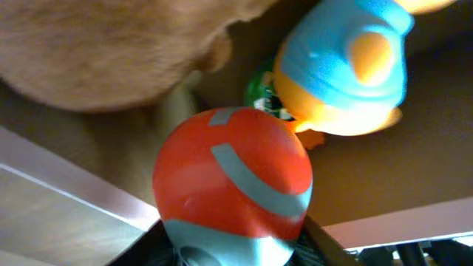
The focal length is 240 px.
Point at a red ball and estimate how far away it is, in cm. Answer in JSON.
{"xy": [232, 178], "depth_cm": 6.5}
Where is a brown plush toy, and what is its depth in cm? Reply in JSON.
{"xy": [97, 55], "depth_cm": 6.7}
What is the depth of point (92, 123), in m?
0.10
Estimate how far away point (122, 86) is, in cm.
8.0
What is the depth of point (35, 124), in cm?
8.5
